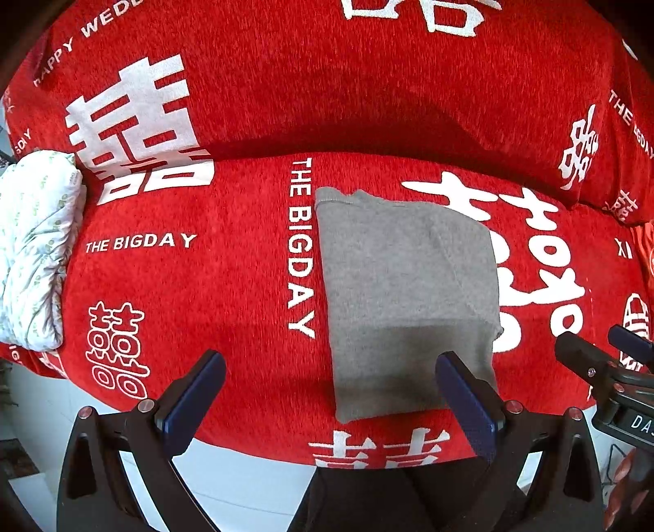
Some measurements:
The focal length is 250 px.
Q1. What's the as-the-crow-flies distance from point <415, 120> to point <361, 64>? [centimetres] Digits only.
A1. 12

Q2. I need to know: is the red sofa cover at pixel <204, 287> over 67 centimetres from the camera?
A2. Nope

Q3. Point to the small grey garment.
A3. <409, 295>

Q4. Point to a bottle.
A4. Not visible

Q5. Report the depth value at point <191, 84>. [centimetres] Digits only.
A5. 26

